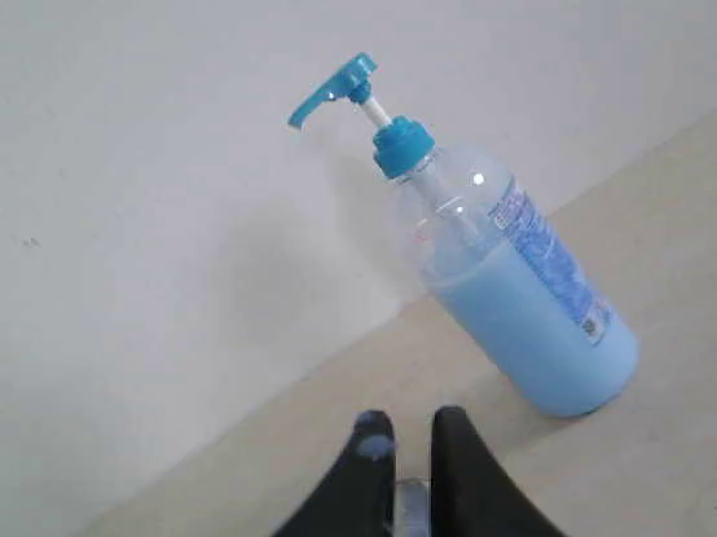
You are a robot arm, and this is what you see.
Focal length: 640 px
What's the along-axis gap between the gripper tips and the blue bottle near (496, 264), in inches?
About 9.4 inches.
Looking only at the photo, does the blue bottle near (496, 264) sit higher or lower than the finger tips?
The blue bottle near (496, 264) is higher in the photo.
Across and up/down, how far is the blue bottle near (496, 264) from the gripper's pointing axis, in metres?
It's 0.051 metres to the right and 0.044 metres down.
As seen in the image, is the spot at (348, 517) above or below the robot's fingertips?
In the image, the spot at (348, 517) is below the robot's fingertips.
